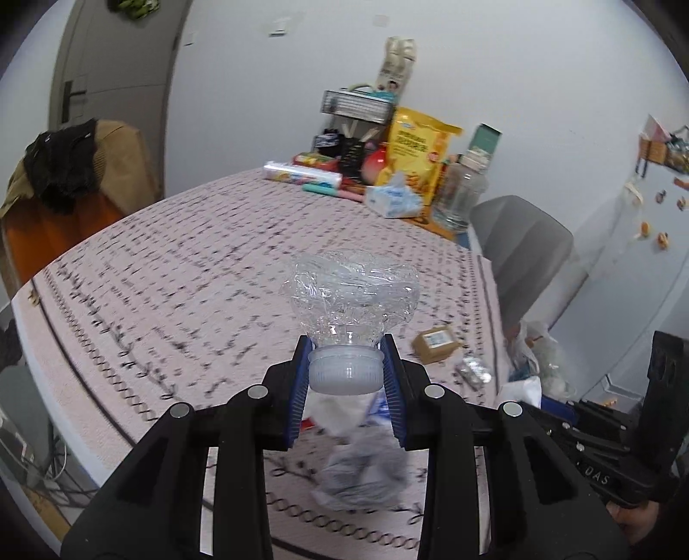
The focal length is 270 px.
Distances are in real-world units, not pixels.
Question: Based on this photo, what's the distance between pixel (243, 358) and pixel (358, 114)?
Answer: 91.1 cm

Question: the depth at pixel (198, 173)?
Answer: 138.1 cm

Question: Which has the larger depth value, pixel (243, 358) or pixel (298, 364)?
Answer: pixel (243, 358)

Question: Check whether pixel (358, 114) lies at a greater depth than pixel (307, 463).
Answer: yes

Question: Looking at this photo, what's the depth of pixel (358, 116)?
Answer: 84.2 cm

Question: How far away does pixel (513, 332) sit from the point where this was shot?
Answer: 108.1 cm

